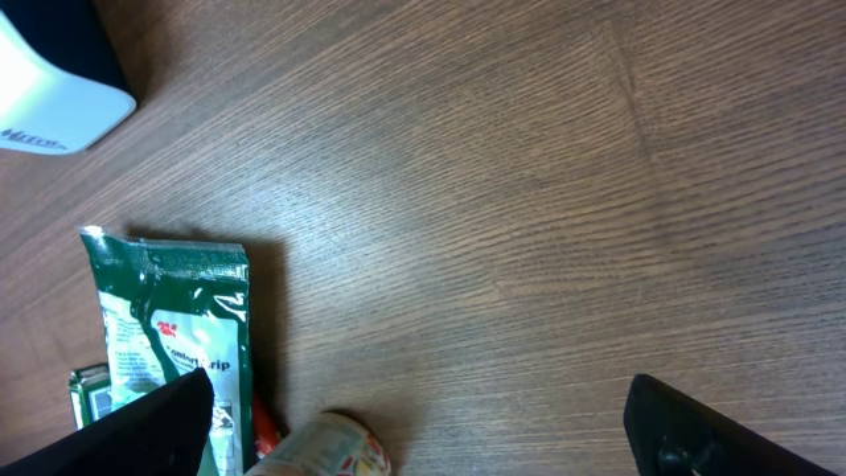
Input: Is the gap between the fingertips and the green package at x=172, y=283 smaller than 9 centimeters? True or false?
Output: false
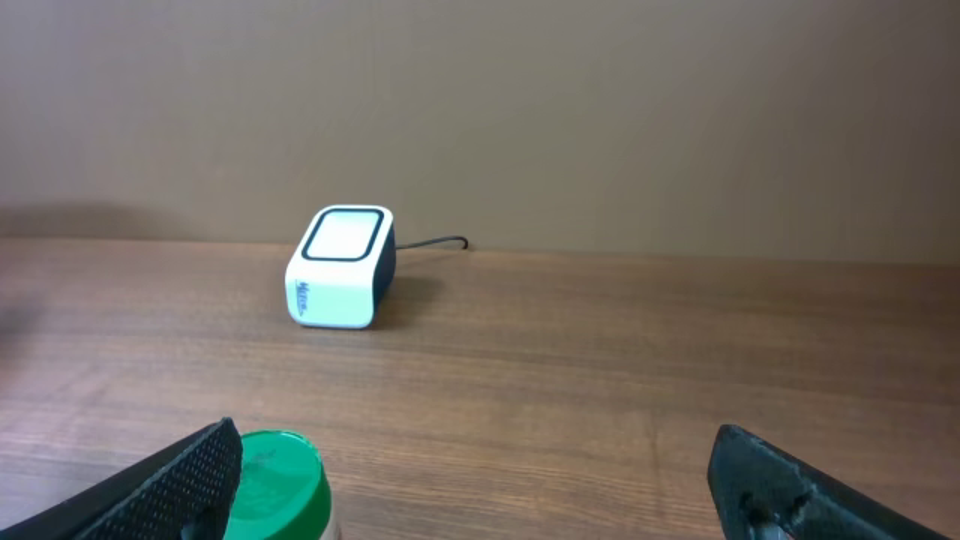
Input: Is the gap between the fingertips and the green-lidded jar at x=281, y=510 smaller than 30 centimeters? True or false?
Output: true
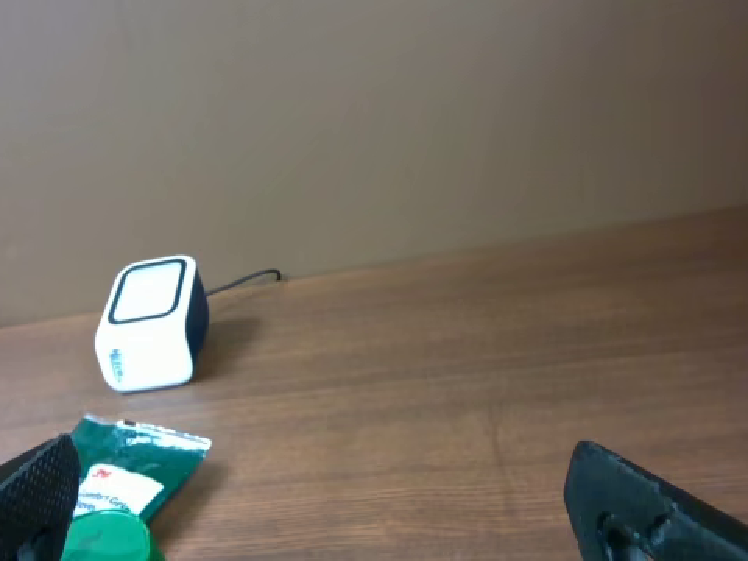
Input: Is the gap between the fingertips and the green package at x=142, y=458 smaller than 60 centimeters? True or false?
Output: true
